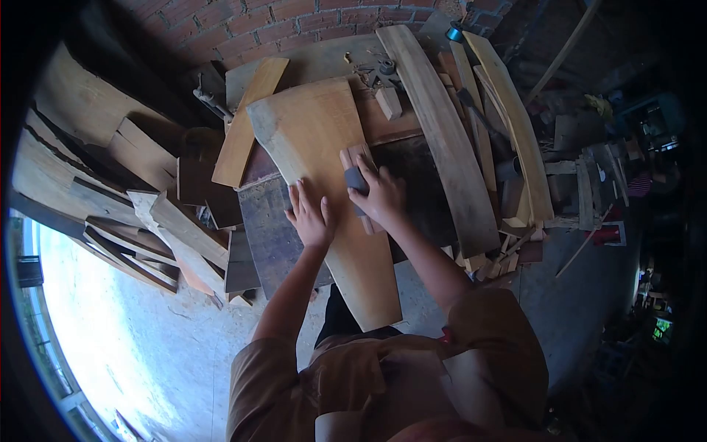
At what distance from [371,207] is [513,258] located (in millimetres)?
1387

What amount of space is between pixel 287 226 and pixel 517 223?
0.562m

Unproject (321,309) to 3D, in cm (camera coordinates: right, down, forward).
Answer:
(-20.4, 51.6, 124.7)

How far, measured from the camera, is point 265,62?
0.471 m

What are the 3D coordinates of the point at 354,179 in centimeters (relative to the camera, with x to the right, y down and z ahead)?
(-0.2, -8.2, 43.5)

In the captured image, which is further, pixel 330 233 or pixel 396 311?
pixel 396 311

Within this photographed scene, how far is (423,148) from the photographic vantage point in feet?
1.748

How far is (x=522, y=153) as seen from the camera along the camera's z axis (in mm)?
432

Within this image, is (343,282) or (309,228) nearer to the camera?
(309,228)

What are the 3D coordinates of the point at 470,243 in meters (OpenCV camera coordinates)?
(0.258, 0.049, 0.465)

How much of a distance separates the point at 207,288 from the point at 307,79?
1.213 m

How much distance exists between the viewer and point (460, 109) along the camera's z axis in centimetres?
48.5

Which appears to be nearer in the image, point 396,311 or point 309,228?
point 309,228

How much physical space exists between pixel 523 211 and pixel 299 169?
0.547 metres

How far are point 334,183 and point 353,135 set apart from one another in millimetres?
118

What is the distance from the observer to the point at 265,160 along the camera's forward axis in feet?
1.599

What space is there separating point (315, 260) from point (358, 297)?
14.7 cm

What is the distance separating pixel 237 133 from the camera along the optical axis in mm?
466

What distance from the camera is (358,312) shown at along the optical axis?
0.493 metres

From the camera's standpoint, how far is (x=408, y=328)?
1.259 meters

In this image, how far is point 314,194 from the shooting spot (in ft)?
1.507
